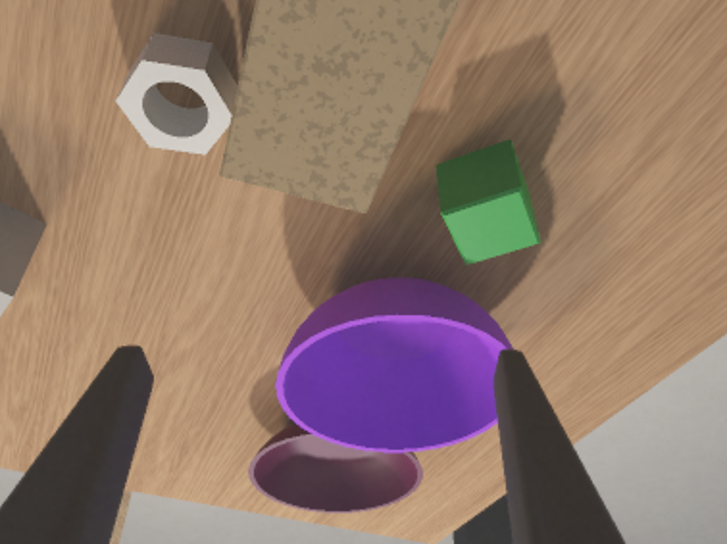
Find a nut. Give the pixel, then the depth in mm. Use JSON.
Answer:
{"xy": [168, 116], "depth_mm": 236}

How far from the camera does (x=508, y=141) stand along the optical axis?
248 millimetres

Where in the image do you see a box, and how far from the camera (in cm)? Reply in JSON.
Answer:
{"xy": [341, 27], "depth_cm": 16.1}

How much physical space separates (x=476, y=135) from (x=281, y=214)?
0.08 meters

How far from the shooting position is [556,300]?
1.033 feet

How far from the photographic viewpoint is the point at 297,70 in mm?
169

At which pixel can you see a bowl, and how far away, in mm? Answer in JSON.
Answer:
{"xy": [393, 368], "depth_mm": 342}

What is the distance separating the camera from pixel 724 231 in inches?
11.09

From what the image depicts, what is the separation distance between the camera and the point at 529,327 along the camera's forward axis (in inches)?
12.98

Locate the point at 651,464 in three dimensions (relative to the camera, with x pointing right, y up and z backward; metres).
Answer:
(1.050, -0.700, -2.392)

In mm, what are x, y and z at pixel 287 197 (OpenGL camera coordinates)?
(-30, 30, -271)

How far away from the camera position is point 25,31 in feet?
0.73

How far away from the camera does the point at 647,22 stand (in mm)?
217

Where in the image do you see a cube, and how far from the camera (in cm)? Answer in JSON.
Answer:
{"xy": [487, 202], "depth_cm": 23.4}

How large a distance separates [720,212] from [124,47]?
23.4cm

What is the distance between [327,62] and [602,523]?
0.12m

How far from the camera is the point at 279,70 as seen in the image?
6.64 inches

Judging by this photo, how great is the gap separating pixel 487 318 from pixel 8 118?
0.19m
